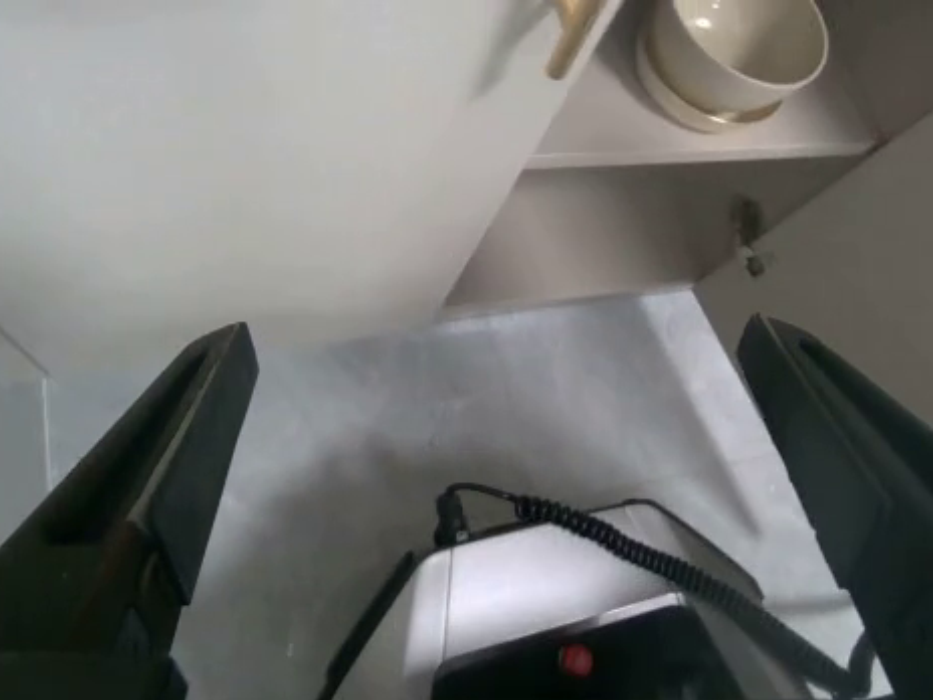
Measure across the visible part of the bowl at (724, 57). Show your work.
Physical span ≈ 13.6 cm
Endpoints: (654, 57), (827, 57)
Span in the image = 827 − 654 = 173 px
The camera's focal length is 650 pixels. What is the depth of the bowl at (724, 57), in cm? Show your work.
Distance from the camera = focal length × physical span / span in the image = 650 × 13.6 / 173 = 51.1 cm
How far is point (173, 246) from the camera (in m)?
0.44
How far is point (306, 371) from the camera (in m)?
0.80
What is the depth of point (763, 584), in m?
0.89
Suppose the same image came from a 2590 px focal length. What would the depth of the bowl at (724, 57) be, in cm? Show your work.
Distance from the camera = focal length × physical span / span in the image = 2590 × 13.6 / 173 = 203.6 cm
